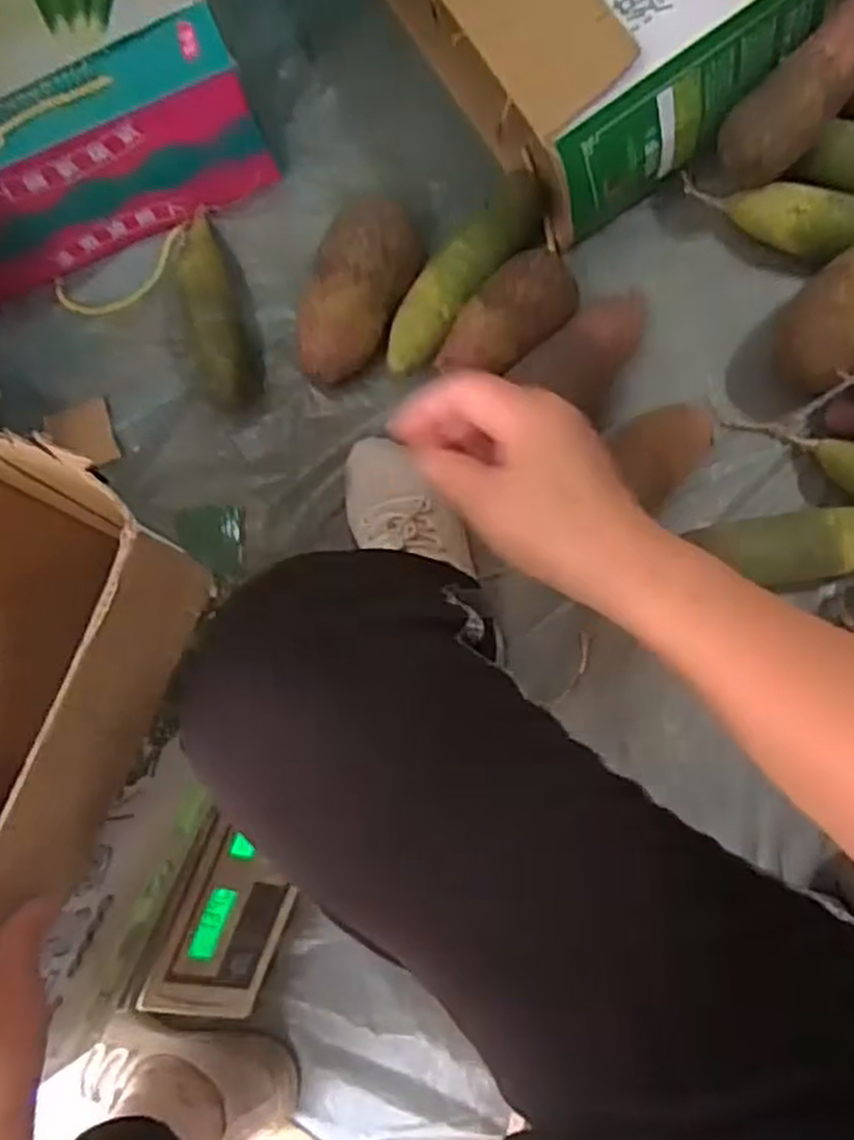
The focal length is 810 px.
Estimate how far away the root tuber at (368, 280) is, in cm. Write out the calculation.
Opposite edges: (399, 201), (311, 383)
True size ≈ 18.2 cm
Size in the image = √((399 - 311)² + (383 - 201)²) = 202 px
Distance = focal length · true size / size in the image = 810 · 18.2 / 202 = 73.0 cm
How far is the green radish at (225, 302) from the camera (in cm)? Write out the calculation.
Opposite edges: (193, 217), (240, 416)
True size ≈ 19.0 cm
Size in the image = √((240 - 193)² + (416 - 217)²) = 204 px
Distance = focal length · true size / size in the image = 810 · 19.0 / 204 = 75.4 cm
